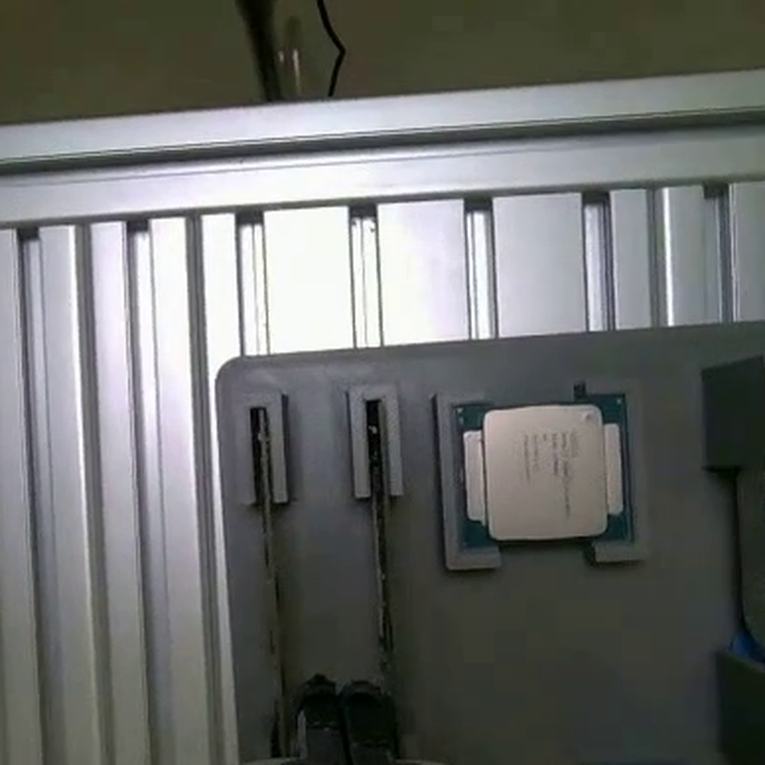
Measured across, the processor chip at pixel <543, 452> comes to 4 cm.
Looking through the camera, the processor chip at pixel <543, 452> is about 24 cm away.
